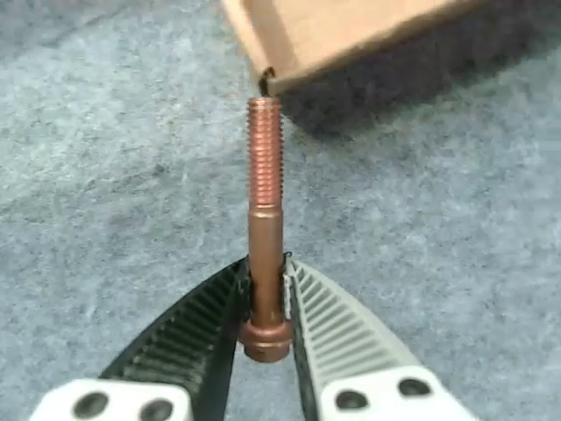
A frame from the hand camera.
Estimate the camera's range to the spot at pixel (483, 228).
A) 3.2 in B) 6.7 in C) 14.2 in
B
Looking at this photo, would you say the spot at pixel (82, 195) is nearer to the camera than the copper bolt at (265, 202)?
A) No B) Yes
A
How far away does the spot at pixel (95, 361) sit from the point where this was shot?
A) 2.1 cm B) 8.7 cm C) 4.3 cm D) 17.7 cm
D
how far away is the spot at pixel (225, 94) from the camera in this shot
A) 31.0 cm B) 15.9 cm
B
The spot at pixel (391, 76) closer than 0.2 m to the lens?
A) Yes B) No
A
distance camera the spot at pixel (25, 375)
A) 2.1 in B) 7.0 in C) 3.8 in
B
